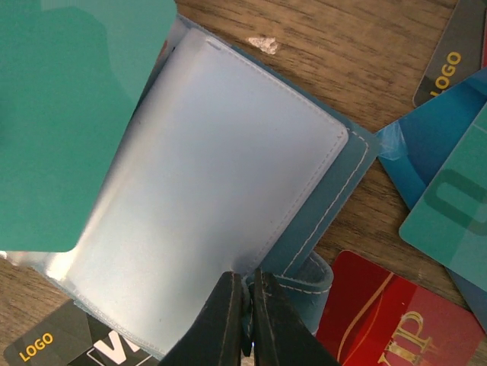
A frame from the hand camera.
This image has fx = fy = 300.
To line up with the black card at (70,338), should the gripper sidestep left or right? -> Left
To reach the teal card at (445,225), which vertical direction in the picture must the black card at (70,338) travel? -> Up
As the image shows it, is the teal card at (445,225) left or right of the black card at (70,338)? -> Right
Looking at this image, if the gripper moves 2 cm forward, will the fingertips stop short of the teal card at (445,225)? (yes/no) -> No
